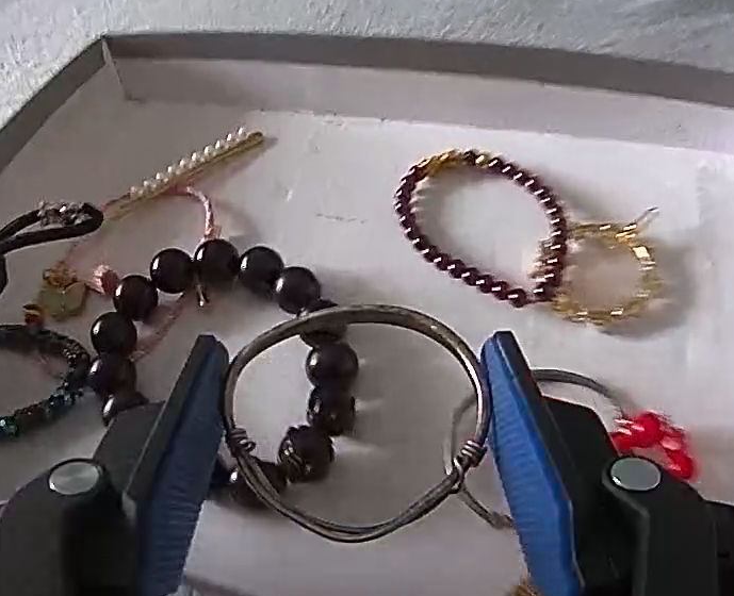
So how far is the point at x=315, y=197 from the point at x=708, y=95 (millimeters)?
149 millimeters.

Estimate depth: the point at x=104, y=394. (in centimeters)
18.0 centimeters.

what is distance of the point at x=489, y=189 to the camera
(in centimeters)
22.4 centimeters.

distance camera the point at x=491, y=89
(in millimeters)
230 millimeters.

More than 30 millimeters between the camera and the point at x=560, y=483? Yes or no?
Yes.

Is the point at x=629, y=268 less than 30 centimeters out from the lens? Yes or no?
Yes.

